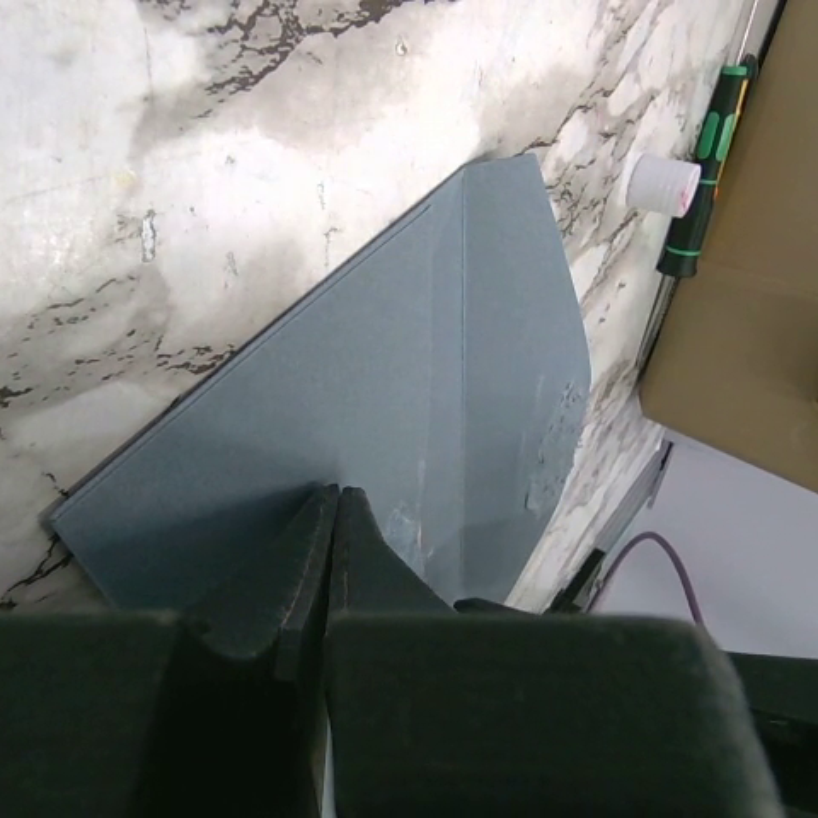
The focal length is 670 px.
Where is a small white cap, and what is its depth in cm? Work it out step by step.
Location: (662, 186)
Edge pixels: (631, 177), (694, 192)
Apparent size = √((694 - 631)² + (192 - 177)²) = 65 px
Actual size ≈ 2.4 cm
Depth = focal length × actual size / apparent size = 670 × 2.4 / 65 = 24.7 cm
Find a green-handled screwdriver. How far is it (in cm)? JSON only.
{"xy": [685, 239], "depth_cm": 33.9}
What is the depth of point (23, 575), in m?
0.092
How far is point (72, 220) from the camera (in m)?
0.078
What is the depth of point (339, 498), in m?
0.137
